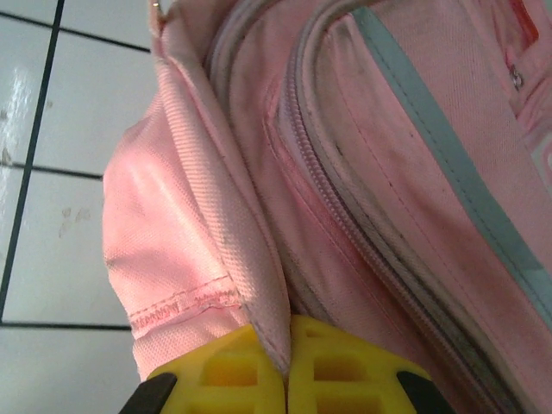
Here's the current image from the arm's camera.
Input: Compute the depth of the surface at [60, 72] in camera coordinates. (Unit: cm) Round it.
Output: 23 cm
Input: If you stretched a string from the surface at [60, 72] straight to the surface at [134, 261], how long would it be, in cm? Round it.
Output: 20 cm
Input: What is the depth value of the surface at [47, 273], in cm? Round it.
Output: 22 cm
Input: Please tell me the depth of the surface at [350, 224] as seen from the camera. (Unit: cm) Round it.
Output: 12 cm
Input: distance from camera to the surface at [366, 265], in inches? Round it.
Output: 5 in
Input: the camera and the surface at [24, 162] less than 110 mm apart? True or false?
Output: false
